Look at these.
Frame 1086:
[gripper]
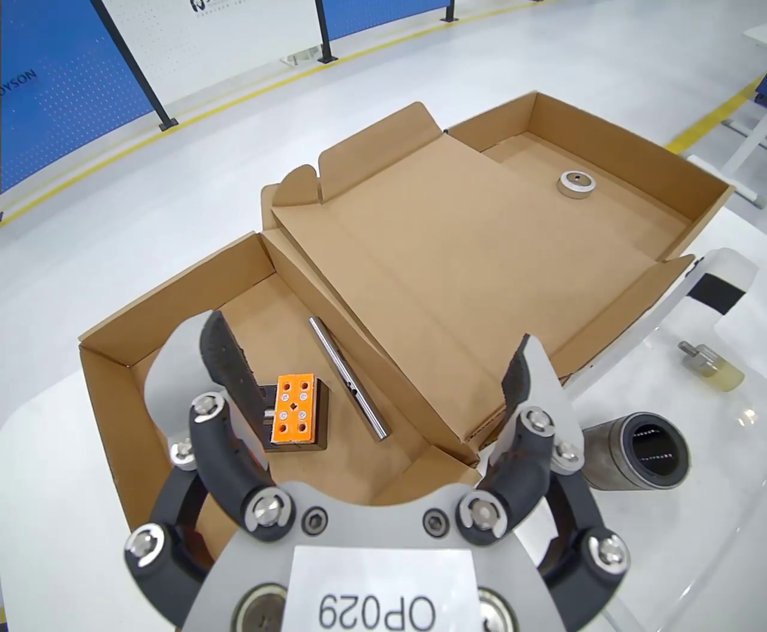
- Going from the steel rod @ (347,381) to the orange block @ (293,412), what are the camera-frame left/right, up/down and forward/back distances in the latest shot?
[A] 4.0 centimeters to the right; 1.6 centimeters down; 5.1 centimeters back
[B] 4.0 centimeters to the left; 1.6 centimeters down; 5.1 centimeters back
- [B] 4.0 centimeters to the left; 1.6 centimeters down; 5.1 centimeters back
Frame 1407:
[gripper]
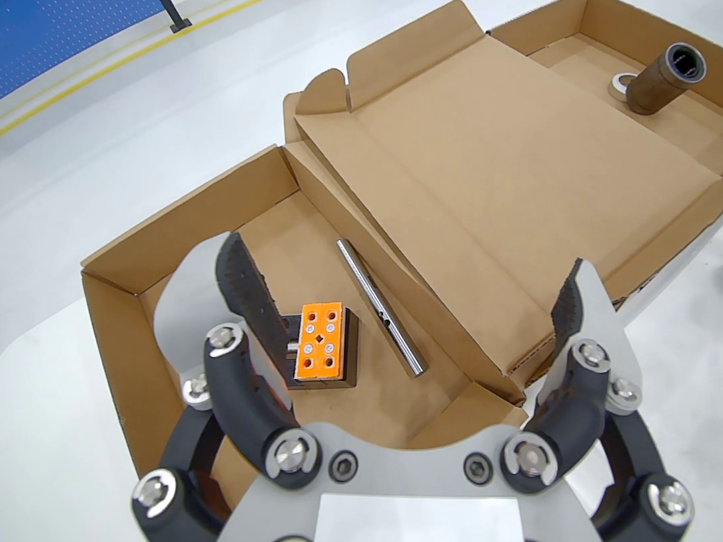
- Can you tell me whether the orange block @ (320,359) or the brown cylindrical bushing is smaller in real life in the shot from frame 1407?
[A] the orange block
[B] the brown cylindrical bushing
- [A] the orange block
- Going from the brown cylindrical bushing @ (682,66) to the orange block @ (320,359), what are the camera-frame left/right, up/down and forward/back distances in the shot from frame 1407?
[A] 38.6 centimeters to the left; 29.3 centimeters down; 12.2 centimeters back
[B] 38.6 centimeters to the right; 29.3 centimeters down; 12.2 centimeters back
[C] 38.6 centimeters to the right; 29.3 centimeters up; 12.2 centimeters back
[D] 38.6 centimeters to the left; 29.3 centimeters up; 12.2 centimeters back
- [A] 38.6 centimeters to the left; 29.3 centimeters down; 12.2 centimeters back
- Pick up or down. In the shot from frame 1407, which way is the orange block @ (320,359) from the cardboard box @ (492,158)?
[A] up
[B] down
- [B] down
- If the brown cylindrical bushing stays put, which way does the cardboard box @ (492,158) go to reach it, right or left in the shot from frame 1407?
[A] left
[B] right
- [B] right
